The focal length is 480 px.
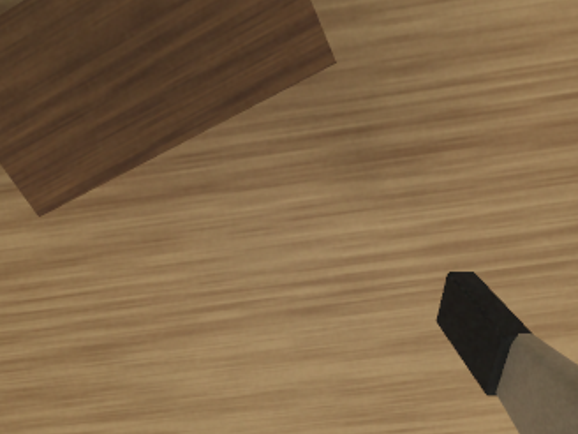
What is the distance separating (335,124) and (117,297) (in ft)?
0.288

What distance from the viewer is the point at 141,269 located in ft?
0.492

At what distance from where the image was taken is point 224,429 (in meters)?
0.180

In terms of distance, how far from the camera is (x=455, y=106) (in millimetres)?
142

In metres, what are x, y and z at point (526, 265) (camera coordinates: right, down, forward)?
(0.075, 0.016, 0.165)

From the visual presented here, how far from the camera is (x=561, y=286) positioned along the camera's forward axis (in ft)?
0.558

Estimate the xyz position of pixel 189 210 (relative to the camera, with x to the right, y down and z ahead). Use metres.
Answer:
(-0.030, -0.002, 0.144)

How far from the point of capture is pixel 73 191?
0.111 m

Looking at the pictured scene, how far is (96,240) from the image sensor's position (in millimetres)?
144

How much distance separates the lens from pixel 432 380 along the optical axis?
0.180m

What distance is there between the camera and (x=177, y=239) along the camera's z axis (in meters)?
0.147

